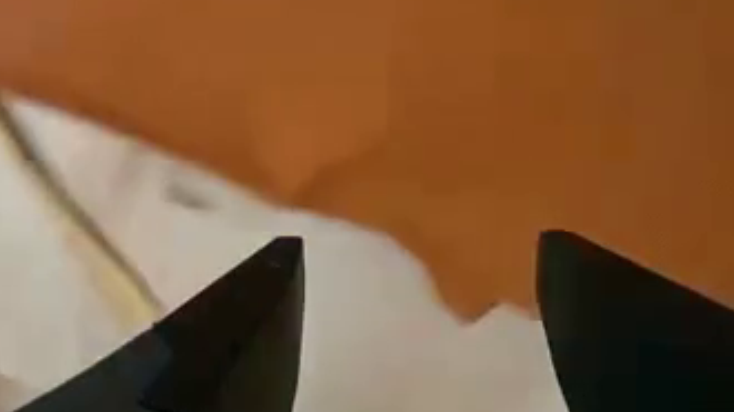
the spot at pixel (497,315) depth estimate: 7.7 inches
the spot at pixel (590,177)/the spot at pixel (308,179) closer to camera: the spot at pixel (590,177)
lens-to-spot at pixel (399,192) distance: 7.3 inches
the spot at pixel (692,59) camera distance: 5.7 inches
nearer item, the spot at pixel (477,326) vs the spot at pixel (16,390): the spot at pixel (477,326)
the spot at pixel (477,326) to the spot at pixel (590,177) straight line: 2.2 inches
